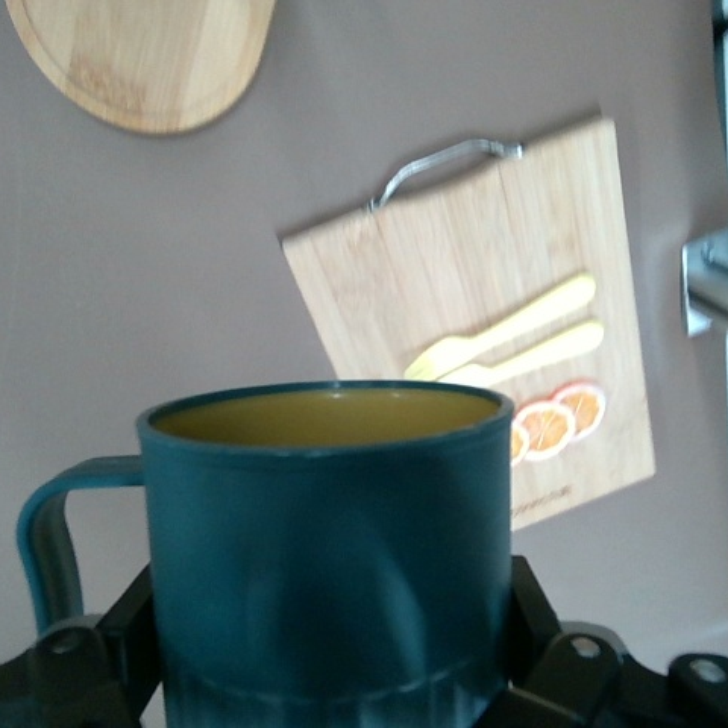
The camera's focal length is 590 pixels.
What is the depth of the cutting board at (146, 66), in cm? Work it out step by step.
Actual span ≈ 12.0 cm
Edge pixels: (38, 66), (257, 66)
Span in the image = 257 − 38 = 219 px
Distance = focal length × actual span / span in the image = 590 × 12.0 / 219 = 32.3 cm
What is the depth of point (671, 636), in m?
0.703
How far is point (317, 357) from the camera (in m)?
0.448
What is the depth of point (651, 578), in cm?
64.6
